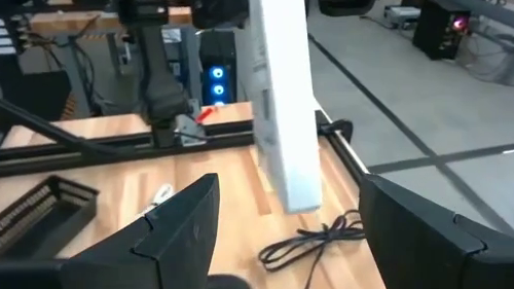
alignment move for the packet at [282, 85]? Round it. The move is 0 cm to the left and 3 cm up.
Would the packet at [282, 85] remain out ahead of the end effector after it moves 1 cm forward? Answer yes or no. yes
